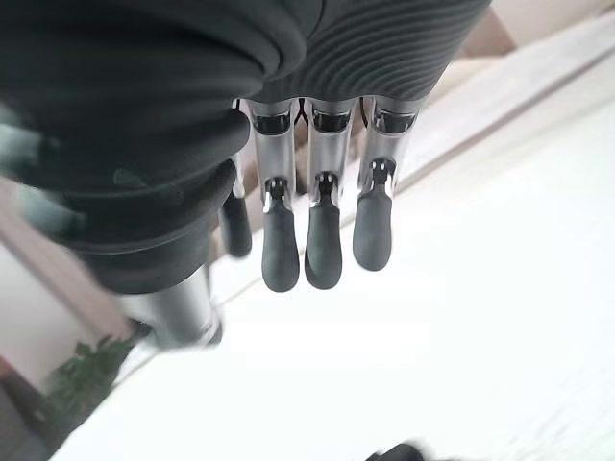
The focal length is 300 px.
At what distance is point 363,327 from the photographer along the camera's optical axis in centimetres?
35.5

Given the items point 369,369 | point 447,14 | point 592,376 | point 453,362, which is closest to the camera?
point 447,14

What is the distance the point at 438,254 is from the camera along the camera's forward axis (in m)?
0.38

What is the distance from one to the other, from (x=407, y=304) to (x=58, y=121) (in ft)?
1.14

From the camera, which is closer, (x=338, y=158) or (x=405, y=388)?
(x=338, y=158)

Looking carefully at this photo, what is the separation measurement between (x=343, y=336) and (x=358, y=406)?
10.0 cm

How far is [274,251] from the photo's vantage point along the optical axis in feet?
0.40

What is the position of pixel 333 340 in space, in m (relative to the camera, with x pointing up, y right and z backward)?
(-0.118, 0.050, -0.370)

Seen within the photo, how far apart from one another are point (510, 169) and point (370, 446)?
41.9 centimetres

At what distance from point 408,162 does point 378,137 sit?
650mm

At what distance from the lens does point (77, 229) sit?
6.1 centimetres

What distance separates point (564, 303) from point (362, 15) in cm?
26.6

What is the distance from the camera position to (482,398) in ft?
0.70

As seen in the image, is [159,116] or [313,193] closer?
[159,116]

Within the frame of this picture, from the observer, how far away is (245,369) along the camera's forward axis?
1.475 ft

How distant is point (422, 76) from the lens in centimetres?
8.6

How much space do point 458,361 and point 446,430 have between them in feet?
0.18

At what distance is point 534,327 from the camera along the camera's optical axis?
229mm

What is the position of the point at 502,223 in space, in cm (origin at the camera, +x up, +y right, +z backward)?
(2.3, 24.1, -35.3)

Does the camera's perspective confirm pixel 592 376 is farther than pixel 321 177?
Yes

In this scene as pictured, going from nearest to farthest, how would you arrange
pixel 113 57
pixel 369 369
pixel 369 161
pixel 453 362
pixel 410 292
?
pixel 113 57 → pixel 369 161 → pixel 453 362 → pixel 369 369 → pixel 410 292

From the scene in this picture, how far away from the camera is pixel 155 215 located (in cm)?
6.2

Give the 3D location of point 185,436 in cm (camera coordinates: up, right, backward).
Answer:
(-25.6, -14.0, -40.5)
